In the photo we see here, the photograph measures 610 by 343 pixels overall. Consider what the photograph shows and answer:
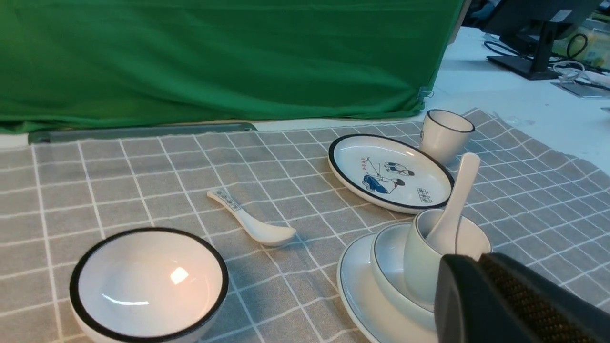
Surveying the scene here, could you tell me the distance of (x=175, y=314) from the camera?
1.117 feet

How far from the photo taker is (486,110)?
39.25 inches

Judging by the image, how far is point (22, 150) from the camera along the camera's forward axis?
505mm

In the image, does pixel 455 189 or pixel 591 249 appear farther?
pixel 591 249

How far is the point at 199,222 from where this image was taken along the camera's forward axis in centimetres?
47.1

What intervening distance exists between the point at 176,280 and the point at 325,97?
0.46 metres

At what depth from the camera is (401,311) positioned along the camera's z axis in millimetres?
389

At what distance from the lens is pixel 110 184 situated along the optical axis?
19.32 inches

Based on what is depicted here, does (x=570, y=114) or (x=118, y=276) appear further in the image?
(x=570, y=114)

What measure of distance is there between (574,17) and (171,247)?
1552mm

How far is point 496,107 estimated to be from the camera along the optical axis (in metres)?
1.03

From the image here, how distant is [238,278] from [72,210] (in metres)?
0.19

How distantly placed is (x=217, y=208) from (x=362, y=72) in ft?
1.28

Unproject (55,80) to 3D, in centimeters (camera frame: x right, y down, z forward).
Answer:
(-30.4, -11.7, 52.5)

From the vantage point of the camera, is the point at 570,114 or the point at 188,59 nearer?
the point at 188,59

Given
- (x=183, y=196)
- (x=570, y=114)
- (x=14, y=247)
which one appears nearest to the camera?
(x=14, y=247)

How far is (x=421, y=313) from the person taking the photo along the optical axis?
0.37m

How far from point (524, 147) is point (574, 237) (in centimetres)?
27.1

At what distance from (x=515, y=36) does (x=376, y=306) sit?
1.50 m

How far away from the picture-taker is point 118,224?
17.43 inches

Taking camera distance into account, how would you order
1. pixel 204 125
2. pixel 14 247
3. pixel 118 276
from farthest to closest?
pixel 204 125, pixel 14 247, pixel 118 276

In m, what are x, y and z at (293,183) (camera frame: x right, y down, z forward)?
(-0.018, 0.009, 0.574)

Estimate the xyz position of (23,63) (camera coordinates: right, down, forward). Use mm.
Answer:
(-325, -131, 496)
